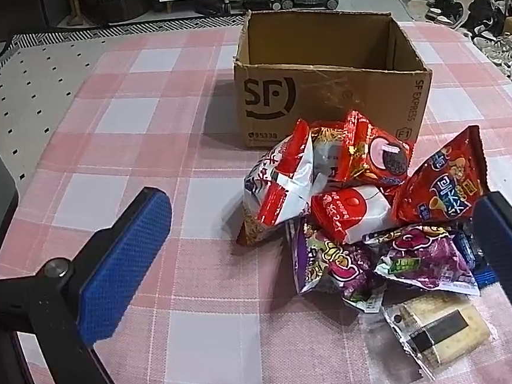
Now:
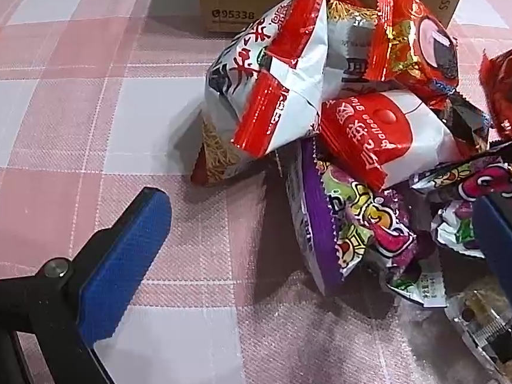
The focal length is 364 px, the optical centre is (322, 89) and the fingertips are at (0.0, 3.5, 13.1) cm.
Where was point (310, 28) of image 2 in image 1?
[300, 155]
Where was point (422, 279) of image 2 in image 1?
[371, 298]
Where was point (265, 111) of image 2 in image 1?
[274, 203]
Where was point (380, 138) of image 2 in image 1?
[344, 213]
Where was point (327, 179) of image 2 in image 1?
[311, 239]
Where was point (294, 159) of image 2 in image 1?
[293, 228]
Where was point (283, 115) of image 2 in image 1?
[284, 205]
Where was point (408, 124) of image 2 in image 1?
[365, 206]
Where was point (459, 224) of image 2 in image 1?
[391, 263]
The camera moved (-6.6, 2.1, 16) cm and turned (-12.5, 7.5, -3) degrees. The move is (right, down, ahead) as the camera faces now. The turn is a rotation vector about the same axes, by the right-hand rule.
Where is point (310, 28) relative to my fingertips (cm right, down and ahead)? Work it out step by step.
In image 1: (300, 155)
Lens distortion: small
Without the rotation = (300, 155) rotated by (12.5, -7.5, 3) degrees = (251, 73)
Parallax in x = 251 - 310 = -59 px
Pixels from centre = 251 - 322 = -71 px
Depth = (focal length * move right - pixels from centre * move ahead) / parallax = (364 * (-6.6) - (-71) * 16) / (-59) = (-2402.4 - (-1136)) / (-59) = -1266.4 / (-59) = 21.5 cm
Right of the camera = (x - centre x) * depth / focal length = (310 - 322) * 21.5 / 364 = -0.7 cm
Down from the camera = (y - centre y) * depth / focal length = (28 - 89) * 21.5 / 364 = -3.6 cm
Offset = (right, down, depth) - fingertips = (-0.7, -3.6, 21.5) - (0.0, 3.5, 13.1) = (-0.7, -7.1, 8.4) cm
Would closing now pinch that exact spot? no
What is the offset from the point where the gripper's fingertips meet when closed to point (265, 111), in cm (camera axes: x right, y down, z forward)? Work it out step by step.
In image 1: (274, 203)
Lens distortion: too large to triangulate
Depth by eye ~ 18.3 cm
Right of the camera = (x - centre x) * depth / focal length = (265 - 322) * 18.3 / 364 = -2.9 cm
Down from the camera = (y - centre y) * depth / focal length = (111 - 89) * 18.3 / 364 = 1.1 cm
Offset = (right, down, depth) - fingertips = (-2.9, 1.1, 18.3) - (0.0, 3.5, 13.1) = (-2.9, -2.4, 5.2) cm
Would closing now pinch that exact spot? no
